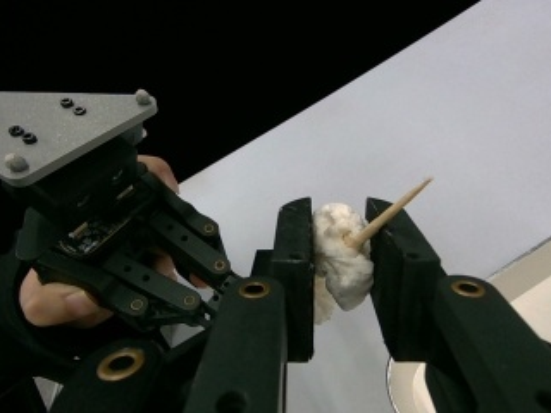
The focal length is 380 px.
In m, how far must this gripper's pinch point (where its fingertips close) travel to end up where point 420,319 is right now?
0.041

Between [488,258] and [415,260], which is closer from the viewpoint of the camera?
[415,260]

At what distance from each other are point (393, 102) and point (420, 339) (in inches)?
13.68

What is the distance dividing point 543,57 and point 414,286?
353 mm

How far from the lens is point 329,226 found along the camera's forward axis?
0.098 m

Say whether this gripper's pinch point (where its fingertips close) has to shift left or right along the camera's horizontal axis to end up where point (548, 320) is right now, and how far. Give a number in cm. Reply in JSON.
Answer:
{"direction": "right", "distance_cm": 11.1}

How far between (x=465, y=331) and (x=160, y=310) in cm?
14.7

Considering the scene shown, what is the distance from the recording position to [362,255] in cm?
9.2

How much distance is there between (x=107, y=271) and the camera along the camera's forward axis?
0.577 ft

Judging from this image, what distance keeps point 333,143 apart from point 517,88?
170 millimetres

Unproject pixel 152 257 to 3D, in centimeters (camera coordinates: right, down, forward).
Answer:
(-6.5, 2.7, 20.6)

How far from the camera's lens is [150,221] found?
19.3 cm

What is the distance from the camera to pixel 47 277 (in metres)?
0.183

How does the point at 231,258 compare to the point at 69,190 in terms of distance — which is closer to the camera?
the point at 69,190

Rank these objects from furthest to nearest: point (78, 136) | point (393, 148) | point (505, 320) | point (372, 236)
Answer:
1. point (393, 148)
2. point (78, 136)
3. point (372, 236)
4. point (505, 320)

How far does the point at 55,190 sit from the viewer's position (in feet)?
0.496

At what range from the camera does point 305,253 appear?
0.078 metres

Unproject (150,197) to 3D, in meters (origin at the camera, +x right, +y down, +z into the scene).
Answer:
(-0.062, -0.005, 0.195)

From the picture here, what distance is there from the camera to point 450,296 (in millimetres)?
65

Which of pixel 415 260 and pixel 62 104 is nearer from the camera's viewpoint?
pixel 415 260

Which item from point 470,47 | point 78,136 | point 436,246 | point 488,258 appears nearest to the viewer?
point 78,136

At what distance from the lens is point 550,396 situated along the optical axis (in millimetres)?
44

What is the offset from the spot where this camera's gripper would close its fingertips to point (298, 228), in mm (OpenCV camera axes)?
(-13, -1, -20)

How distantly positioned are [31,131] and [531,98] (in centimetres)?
33.1

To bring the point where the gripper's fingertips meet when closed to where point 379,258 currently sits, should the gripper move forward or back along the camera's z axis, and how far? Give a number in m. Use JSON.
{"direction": "back", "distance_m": 0.022}

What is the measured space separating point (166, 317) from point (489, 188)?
0.705ft

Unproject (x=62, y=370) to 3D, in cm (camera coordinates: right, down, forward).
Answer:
(-14.0, 10.9, 25.9)
